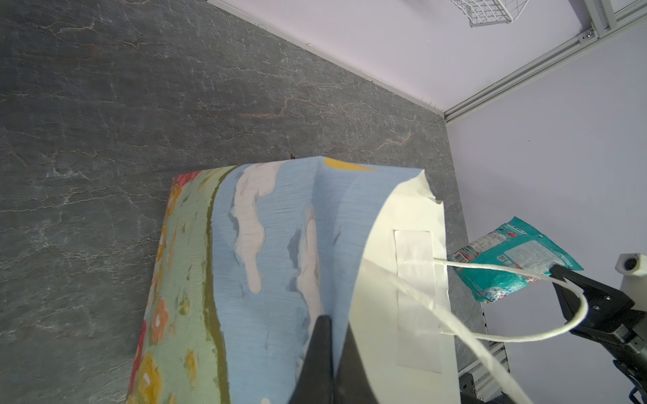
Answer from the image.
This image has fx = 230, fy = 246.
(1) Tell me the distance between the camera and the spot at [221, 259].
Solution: Close to 15.3cm.
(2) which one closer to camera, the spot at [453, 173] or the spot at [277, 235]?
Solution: The spot at [277, 235] is nearer.
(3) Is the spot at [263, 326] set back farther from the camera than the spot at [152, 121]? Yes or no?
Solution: No.
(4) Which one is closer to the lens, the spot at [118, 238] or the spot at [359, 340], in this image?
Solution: Closer: the spot at [359, 340]
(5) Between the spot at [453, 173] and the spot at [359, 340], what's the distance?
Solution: About 74.0cm apart.
